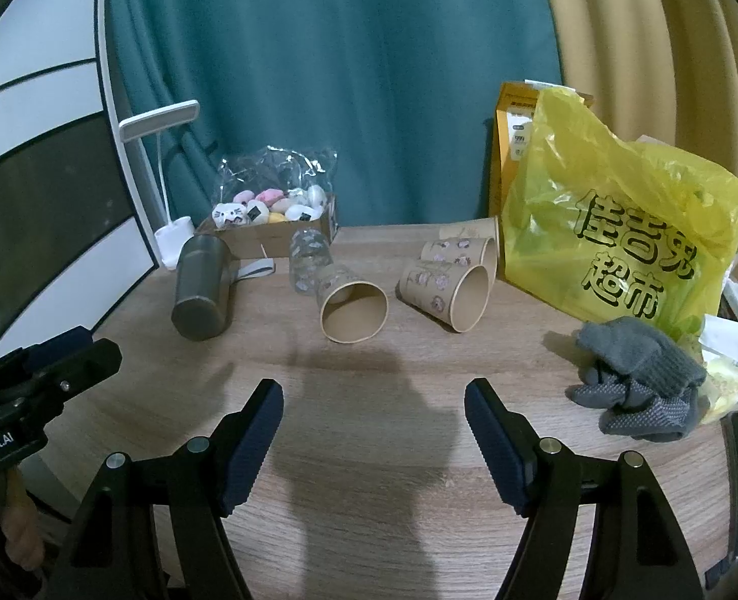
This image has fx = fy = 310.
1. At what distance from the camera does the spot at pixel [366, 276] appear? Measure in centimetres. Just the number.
43.0
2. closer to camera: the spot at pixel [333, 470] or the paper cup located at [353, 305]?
spot at pixel [333, 470]
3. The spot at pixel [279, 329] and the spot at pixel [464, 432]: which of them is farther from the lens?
spot at pixel [279, 329]
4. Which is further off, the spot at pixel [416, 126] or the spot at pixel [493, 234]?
spot at pixel [416, 126]
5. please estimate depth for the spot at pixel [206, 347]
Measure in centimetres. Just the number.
34.4
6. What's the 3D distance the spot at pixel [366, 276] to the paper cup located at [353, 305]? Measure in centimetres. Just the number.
7.6
